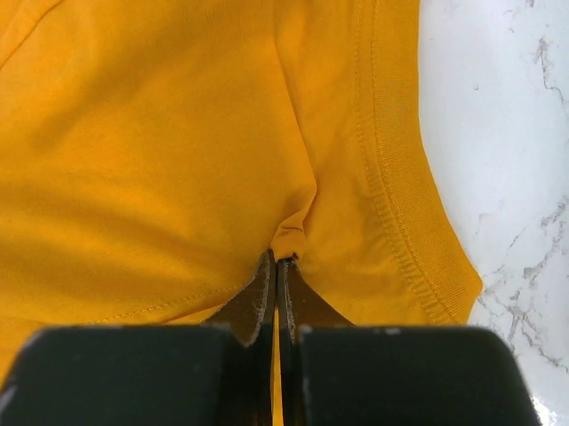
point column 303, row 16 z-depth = 6 in
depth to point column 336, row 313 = 3 in
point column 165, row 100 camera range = 6 in
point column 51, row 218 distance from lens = 6 in
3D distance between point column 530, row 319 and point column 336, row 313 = 5 in
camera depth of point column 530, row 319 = 6 in
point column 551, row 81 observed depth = 6 in
